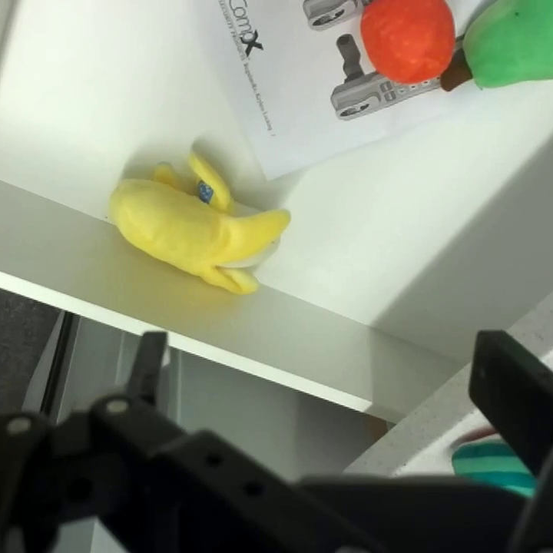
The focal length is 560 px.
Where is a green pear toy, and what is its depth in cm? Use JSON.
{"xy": [534, 39], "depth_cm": 29.9}
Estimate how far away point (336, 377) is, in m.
0.42
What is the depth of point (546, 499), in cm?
8.1
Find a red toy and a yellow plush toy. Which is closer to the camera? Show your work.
Red toy: pixel (405, 25), depth ≈ 31.3 cm
Yellow plush toy: pixel (183, 227), depth ≈ 38.3 cm
Depths: 31.3 < 38.3
Answer: red toy
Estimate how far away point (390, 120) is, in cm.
37.8
